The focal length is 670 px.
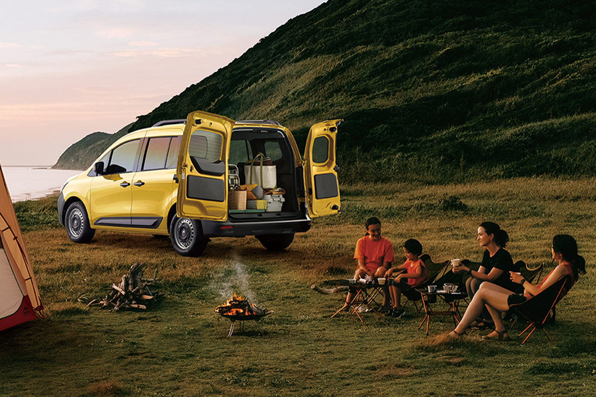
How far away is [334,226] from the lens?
1742 centimetres

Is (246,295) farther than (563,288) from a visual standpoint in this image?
Yes

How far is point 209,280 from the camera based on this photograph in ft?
35.2

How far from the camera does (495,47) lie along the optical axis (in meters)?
54.8

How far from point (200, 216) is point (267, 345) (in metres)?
3.88

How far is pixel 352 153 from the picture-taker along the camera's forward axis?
138ft

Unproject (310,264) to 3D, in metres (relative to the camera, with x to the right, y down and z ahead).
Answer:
(0.22, 1.17, 12.02)

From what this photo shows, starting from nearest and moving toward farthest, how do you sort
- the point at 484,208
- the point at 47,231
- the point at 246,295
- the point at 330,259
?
the point at 246,295, the point at 330,259, the point at 47,231, the point at 484,208

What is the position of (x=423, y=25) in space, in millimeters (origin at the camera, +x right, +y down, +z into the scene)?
(12092, -16689, 65062)

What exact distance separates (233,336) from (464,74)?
1899 inches

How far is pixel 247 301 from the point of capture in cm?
778

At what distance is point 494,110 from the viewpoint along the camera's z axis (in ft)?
148

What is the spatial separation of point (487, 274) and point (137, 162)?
754 cm

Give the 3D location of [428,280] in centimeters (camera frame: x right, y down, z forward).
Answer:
(151, 95, 783)

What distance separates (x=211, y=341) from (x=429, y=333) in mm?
2423

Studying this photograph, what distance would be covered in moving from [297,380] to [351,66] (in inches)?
2263

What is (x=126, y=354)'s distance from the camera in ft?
22.7

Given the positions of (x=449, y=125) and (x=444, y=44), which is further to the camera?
(x=444, y=44)

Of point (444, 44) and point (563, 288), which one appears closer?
point (563, 288)

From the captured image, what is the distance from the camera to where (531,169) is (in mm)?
33688

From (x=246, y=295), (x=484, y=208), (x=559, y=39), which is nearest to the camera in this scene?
(x=246, y=295)

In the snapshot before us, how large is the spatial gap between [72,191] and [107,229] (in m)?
1.37

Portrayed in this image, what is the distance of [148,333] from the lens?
307 inches
